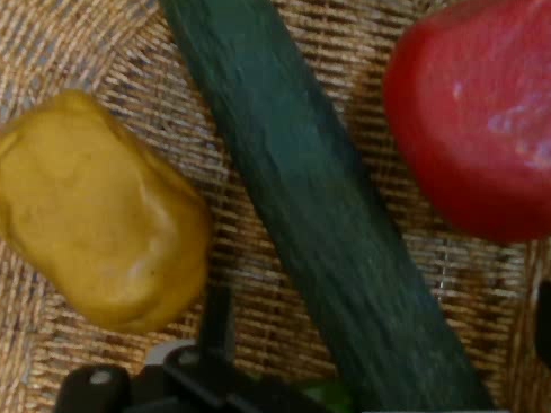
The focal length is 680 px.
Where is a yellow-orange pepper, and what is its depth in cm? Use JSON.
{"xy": [97, 210], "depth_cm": 22.0}
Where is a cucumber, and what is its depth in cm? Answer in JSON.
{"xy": [310, 189], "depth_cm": 21.1}
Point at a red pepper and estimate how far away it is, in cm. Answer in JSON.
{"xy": [507, 108], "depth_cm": 18.6}
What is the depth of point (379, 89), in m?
0.260
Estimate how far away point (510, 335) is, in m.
0.238
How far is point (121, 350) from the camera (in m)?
0.265
